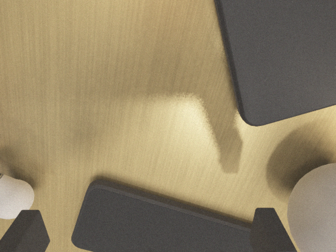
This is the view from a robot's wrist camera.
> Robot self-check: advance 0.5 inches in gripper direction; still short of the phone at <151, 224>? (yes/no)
yes
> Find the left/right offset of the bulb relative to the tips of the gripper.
left: 3.3 inches
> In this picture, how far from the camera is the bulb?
5.6 inches
